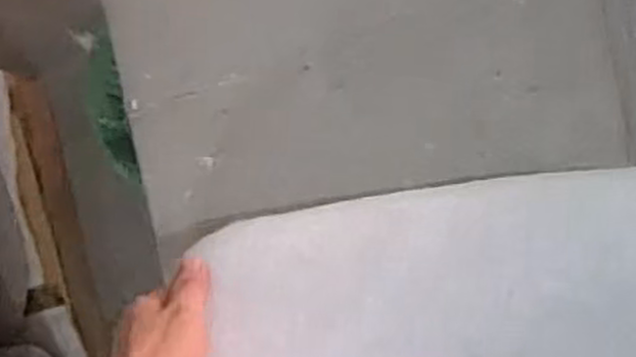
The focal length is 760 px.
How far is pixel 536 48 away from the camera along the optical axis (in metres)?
0.61

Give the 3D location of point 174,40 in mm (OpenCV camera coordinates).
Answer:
(-117, -116, 682)

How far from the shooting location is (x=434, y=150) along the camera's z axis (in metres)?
0.61

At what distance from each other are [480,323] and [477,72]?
8.20 inches

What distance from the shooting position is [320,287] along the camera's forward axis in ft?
1.81

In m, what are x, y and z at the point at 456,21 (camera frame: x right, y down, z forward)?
(0.116, -0.130, 0.627)

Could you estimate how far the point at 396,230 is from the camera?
1.821 feet

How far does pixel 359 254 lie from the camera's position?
554 mm

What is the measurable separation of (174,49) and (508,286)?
35.0 cm

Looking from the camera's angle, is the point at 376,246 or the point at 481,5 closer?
the point at 376,246

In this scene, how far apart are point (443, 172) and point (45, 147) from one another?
1.09 metres

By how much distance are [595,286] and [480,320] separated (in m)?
0.09

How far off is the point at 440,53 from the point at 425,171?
0.10m

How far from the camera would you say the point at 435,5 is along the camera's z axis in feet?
2.08

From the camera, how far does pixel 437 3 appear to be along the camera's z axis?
2.078 ft

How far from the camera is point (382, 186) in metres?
0.62

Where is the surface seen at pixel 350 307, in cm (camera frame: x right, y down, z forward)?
(2.5, 9.4, 54.7)

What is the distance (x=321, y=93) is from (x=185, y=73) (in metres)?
0.12

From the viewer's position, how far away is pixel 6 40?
5.479 feet

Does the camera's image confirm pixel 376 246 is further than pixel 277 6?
No

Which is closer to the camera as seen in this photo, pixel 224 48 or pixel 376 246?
pixel 376 246
